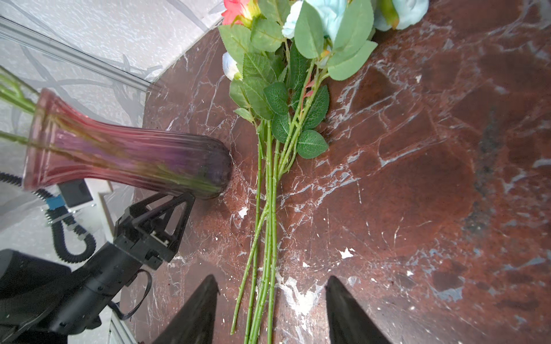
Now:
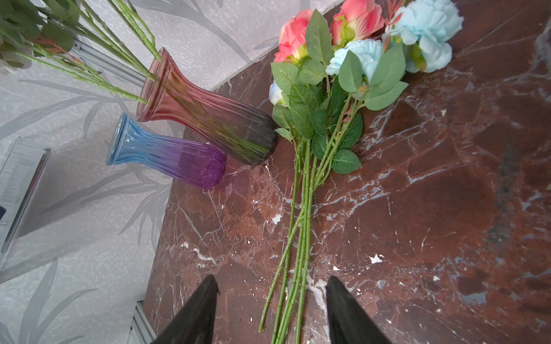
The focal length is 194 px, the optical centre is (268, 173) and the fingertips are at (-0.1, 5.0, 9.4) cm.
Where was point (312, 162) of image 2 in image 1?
[274, 147]
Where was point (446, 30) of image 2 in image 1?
out of view
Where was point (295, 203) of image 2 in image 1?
[260, 193]
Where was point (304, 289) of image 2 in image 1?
[274, 288]
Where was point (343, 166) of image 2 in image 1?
[308, 149]
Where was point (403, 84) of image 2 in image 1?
[371, 44]
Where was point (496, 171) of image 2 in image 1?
[477, 148]
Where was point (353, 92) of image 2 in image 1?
[314, 58]
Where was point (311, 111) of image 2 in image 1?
[267, 85]
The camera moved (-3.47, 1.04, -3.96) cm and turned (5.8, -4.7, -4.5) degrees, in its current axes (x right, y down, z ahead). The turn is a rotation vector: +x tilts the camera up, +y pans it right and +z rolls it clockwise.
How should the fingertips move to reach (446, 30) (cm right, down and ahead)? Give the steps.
In image 1: out of view, so can't triangulate
Depth ≈ 18.9 cm
Right of the camera ≈ 17.4 cm
Down from the camera ≈ -13.1 cm
From the fingertips = (right, down, depth) - fingertips = (17.4, -13.1, 18.9) - (-0.1, 5.0, 9.4) = (17.5, -18.1, 9.5) cm
Would closing now pinch that exact spot? no
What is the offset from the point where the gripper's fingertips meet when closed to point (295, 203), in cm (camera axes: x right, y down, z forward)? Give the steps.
In image 1: (260, 193)
Lens distortion: small
With the camera's turn undone = (260, 193) rotated by (-5.8, 4.7, 4.5) degrees = (274, 213)
Parallax in x = 274 - 295 = -21 px
Pixels from centre = 274 - 268 = 6 px
Depth = (focal length × move right - pixels from centre × move ahead) / parallax = (194 × (-3.47) - 6 × (-3.96)) / (-21) = (-673.18 - (-23.76)) / (-21) = -649.42 / (-21) = 30.9 cm
Right of the camera ≈ 4.3 cm
Down from the camera ≈ 4.4 cm
From the fingertips = (right, down, depth) - fingertips = (4.3, 4.4, 30.9) - (-0.1, 5.0, 9.4) = (4.4, -0.6, 21.5) cm
Would closing now pinch that exact spot? no
